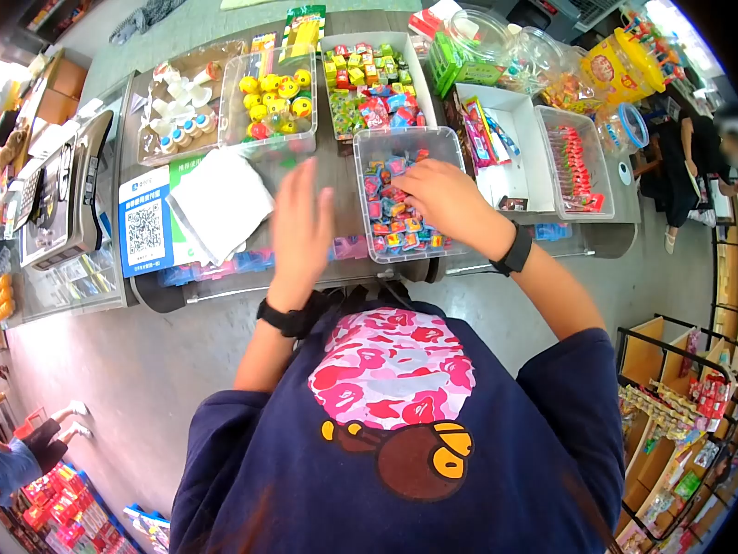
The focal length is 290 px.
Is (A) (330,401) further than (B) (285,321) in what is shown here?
No

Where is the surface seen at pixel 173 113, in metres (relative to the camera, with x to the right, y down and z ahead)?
(-0.358, -0.319, 0.374)

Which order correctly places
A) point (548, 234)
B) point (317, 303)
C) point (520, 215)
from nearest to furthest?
1. point (317, 303)
2. point (520, 215)
3. point (548, 234)

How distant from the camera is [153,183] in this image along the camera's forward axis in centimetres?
40.8

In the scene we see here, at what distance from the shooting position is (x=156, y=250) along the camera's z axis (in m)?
0.42

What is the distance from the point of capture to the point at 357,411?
21.0 centimetres

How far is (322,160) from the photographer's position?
429mm

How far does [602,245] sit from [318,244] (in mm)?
763

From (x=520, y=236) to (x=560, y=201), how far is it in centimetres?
17.3

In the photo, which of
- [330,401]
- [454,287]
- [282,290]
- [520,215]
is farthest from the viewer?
[454,287]

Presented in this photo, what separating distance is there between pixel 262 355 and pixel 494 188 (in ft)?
1.47

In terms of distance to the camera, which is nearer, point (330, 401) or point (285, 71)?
point (330, 401)

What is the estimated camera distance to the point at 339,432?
191mm

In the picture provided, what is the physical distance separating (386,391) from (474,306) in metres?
1.25

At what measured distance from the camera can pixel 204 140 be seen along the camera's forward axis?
15.97 inches

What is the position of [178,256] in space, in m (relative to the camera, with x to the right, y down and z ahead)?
(-0.340, -0.043, 0.427)

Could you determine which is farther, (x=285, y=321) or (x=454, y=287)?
(x=454, y=287)

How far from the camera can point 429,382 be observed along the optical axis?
24.1 cm

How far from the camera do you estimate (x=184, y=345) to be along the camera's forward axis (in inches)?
51.67

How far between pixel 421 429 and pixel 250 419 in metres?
0.16

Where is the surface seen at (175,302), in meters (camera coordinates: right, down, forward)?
(-0.502, 0.059, 0.615)

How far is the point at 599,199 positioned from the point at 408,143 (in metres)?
0.38

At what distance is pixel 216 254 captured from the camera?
421 mm
